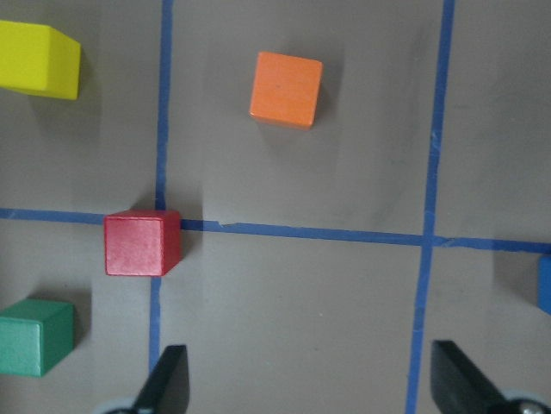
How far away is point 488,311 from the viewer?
1.198 ft

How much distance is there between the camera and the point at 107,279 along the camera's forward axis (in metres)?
0.374

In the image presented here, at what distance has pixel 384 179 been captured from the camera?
35.6 centimetres

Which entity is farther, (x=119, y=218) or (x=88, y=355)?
(x=88, y=355)

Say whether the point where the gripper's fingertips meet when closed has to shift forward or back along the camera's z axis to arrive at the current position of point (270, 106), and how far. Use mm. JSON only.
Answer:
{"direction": "forward", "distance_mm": 145}

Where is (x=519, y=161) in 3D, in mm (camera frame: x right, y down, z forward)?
(213, -40, 351)

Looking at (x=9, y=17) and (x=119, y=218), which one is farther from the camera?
(x=9, y=17)

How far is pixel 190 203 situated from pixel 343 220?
0.139m

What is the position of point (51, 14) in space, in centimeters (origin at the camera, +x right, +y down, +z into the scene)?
(-19.8, -16.9, 34.9)

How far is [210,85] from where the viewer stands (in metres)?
0.352

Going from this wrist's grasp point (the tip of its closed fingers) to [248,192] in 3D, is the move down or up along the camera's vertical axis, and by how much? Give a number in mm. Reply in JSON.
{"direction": "up", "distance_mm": 71}

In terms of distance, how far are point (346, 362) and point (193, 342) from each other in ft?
0.476

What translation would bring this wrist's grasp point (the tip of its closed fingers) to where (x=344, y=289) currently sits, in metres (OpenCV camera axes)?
(0.050, 0.018, 0.207)

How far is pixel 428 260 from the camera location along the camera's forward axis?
36.2cm

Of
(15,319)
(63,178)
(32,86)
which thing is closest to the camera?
(32,86)

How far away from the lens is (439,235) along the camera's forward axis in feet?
1.180

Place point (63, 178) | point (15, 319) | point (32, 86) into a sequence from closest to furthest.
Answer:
point (32, 86) → point (15, 319) → point (63, 178)

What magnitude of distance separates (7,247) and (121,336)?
0.136 metres

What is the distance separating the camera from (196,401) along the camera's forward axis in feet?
1.258

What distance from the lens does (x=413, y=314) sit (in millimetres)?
368

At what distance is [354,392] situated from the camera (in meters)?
0.377

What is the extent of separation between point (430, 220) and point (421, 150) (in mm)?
63

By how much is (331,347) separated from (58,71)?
33.3cm

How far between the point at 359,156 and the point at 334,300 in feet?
0.436

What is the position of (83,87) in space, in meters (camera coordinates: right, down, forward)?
(-0.173, -0.106, 0.355)

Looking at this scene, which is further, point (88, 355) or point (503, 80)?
point (88, 355)

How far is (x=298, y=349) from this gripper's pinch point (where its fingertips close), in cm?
22.8
